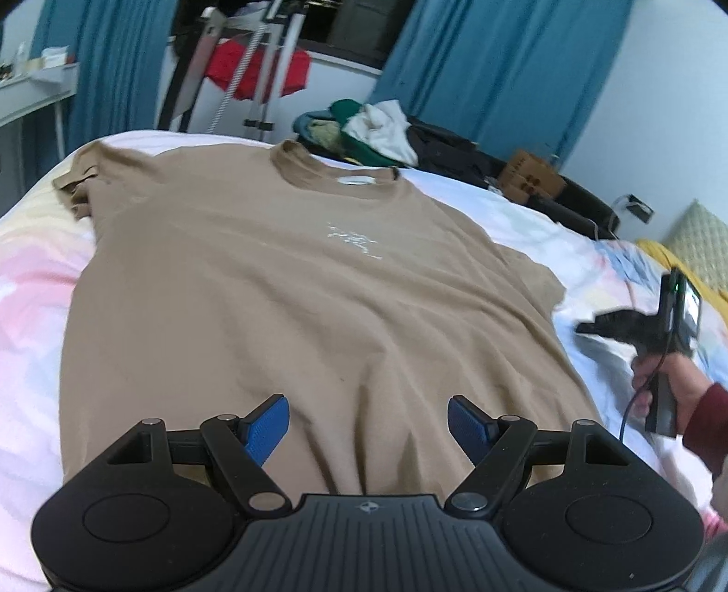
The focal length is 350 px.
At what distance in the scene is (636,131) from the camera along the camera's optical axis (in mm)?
1311

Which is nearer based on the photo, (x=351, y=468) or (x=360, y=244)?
(x=351, y=468)

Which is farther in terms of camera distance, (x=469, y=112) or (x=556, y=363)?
(x=469, y=112)

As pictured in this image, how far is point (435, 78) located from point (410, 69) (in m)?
0.145

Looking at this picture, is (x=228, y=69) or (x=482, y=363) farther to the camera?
(x=228, y=69)

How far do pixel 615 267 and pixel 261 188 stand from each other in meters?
0.970

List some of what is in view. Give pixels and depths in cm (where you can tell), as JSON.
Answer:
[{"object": "white shelf", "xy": [29, 87]}, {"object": "tan T-shirt", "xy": [296, 281], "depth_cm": 27.1}, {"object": "cardboard box", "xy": [527, 176], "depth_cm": 164.7}, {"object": "red garment", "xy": [255, 68], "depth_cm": 102.4}, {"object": "pastel bed sheet", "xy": [23, 281]}]

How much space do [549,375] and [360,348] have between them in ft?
0.606

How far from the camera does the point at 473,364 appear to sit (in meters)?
0.263

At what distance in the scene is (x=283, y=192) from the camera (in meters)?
0.390

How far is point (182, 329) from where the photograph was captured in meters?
0.203

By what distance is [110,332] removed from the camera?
17.7 cm

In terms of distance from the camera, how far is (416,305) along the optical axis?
0.303m

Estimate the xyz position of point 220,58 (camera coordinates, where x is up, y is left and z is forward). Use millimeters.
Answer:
(904, 540, 986)

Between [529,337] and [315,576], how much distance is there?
335 millimetres

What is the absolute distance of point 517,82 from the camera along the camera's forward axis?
4.888 ft

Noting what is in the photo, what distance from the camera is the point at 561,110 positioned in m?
1.606

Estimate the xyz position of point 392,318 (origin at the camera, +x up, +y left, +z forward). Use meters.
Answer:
(-0.018, -0.023, 0.275)
